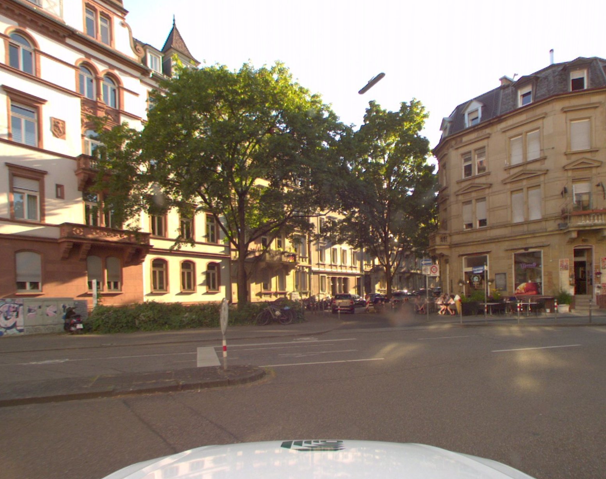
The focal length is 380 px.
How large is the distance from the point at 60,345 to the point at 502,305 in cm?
2092

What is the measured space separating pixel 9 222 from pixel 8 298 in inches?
234

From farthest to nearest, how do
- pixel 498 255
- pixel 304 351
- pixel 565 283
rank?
pixel 498 255, pixel 565 283, pixel 304 351

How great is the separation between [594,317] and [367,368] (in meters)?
16.3

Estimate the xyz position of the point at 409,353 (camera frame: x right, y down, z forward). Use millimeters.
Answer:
(2655, 2796, 9140)

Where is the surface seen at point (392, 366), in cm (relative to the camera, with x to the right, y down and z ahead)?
(187, 260, 759)

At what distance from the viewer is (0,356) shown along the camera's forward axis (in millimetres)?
11221

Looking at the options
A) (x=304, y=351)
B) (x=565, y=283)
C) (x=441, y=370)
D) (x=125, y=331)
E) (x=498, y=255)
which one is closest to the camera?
(x=441, y=370)

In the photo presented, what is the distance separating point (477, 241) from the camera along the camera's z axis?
85.8 ft

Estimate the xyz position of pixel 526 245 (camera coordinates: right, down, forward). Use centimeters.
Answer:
(1389, 44, 2359)

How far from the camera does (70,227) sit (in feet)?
71.0

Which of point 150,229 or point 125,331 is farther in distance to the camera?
point 150,229

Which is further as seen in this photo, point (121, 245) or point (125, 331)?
point (121, 245)

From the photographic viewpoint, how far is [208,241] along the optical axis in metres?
31.1

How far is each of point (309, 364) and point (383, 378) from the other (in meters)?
1.86

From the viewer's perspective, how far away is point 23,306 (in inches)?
646

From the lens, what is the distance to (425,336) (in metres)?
13.3

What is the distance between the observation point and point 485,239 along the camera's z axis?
2566 cm

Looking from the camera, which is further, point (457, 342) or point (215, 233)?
point (215, 233)

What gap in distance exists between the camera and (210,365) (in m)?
8.04

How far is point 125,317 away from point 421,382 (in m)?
14.7

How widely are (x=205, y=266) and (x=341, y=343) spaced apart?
807 inches

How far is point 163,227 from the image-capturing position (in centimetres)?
2790
